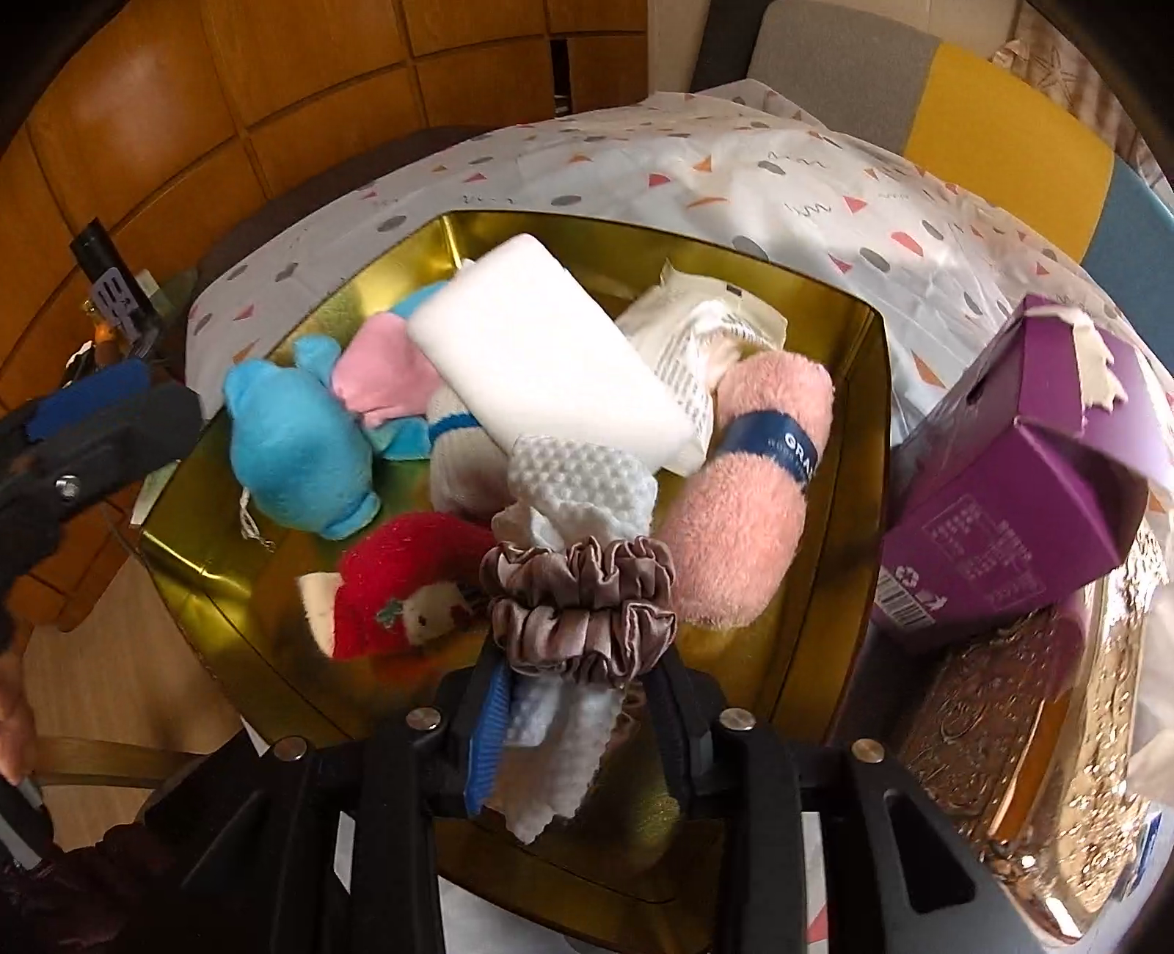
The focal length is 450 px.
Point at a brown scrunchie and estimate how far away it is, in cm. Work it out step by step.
Location: (588, 614)
Endpoints: (489, 616), (670, 610)
Size in pixels = √((670 - 489)² + (616 - 610)²) = 181 px
True size ≈ 4.2 cm
Distance from the camera = focal length × true size / size in pixels = 450 × 4.2 / 181 = 10.4 cm
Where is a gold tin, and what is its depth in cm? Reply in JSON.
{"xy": [621, 875], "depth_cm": 12.1}
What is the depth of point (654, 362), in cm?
17.0
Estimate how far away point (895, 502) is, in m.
0.14
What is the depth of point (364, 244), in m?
0.35
